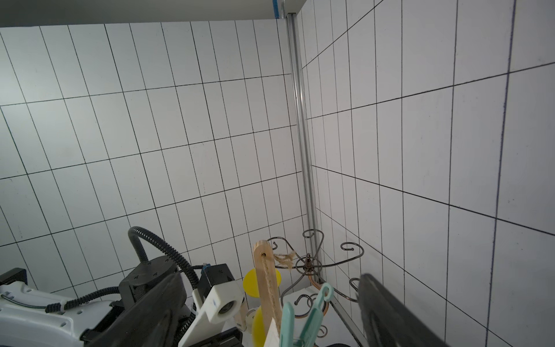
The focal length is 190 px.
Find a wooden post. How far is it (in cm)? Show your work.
Pixel: (263, 252)
Endpoints: (261, 240), (272, 318)
Apparent span = √((272 − 261)² + (318 − 240)²) = 79 px
Physical span ≈ 10.8 cm
Depth = focal length × physical span / apparent span = 190 × 10.8 / 79 = 26.0 cm
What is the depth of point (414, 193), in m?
0.350
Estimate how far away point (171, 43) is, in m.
0.582
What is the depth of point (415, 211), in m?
0.355
